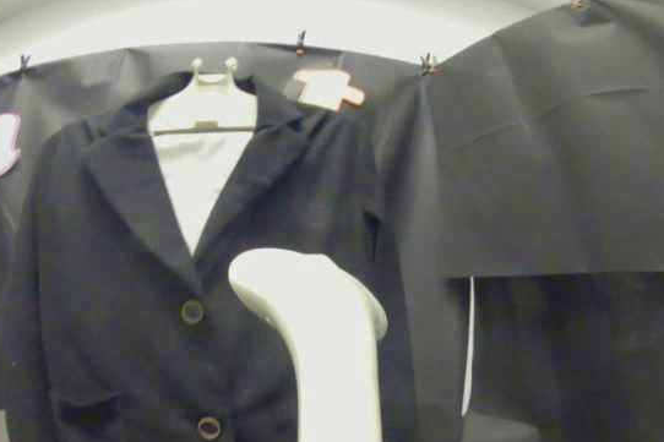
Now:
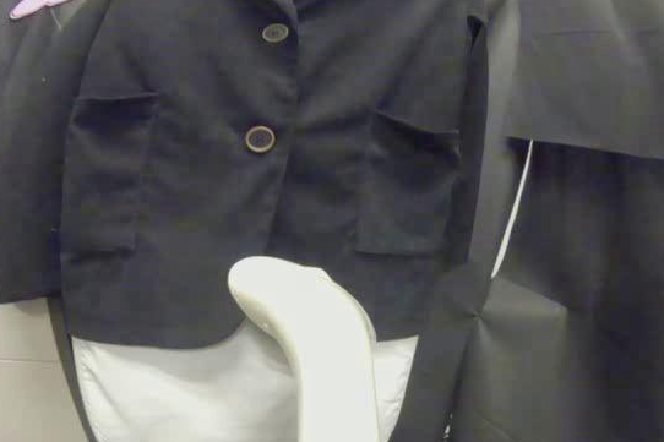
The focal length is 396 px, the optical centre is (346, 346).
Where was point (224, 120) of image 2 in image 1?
[177, 413]
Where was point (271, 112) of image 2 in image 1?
[211, 403]
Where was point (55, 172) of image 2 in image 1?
out of view
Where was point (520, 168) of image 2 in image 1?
[465, 302]
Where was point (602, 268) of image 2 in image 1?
[557, 388]
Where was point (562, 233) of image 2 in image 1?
[515, 360]
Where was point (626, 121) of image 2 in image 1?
[548, 241]
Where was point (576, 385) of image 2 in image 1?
out of view
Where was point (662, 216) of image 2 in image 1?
[601, 328]
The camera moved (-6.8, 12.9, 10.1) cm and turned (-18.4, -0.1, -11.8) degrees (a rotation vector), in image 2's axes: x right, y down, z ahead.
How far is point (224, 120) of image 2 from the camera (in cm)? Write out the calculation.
Match in image 1: (177, 413)
Lens distortion: too large to triangulate
Depth ~ 25.0 cm
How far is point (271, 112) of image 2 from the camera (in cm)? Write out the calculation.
Match in image 1: (211, 403)
Lens distortion: too large to triangulate
Depth ~ 25.5 cm
